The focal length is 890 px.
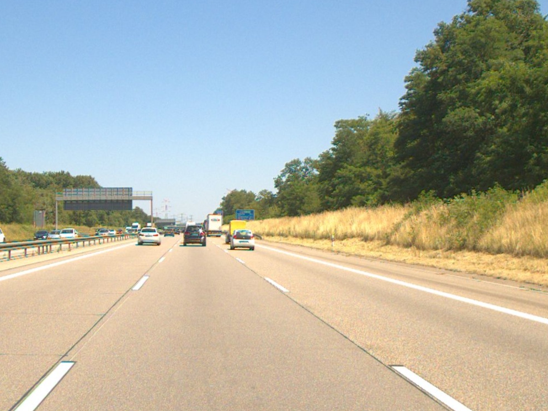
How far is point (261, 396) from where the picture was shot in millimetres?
8017

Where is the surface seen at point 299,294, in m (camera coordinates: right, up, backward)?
(0.58, -1.97, -20.72)

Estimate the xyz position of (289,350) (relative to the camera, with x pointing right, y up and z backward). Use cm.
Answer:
(19, -175, -1128)

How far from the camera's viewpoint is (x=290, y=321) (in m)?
14.6

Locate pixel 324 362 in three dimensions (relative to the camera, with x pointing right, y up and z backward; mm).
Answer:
(570, -1711, -10185)

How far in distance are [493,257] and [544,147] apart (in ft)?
110

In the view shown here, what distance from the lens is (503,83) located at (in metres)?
69.8

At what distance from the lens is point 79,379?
28.8 ft

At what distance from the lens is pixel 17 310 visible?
1563 cm

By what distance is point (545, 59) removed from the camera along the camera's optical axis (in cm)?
6484

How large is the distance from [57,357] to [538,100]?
194 ft

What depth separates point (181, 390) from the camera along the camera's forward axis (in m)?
8.36

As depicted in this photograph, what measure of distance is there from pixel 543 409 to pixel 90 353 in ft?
17.3

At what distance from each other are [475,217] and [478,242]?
9.04 feet

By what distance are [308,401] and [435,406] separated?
1099 millimetres

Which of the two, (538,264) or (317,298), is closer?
(317,298)

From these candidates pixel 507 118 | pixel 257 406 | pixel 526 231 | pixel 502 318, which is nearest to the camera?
pixel 257 406

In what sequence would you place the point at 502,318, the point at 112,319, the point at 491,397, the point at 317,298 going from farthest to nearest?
the point at 317,298 → the point at 502,318 → the point at 112,319 → the point at 491,397

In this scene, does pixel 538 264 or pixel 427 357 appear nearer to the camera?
pixel 427 357

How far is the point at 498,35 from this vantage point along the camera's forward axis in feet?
262

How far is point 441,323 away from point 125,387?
25.0 feet

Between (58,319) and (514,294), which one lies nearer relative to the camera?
(58,319)

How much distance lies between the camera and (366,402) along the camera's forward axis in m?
7.90
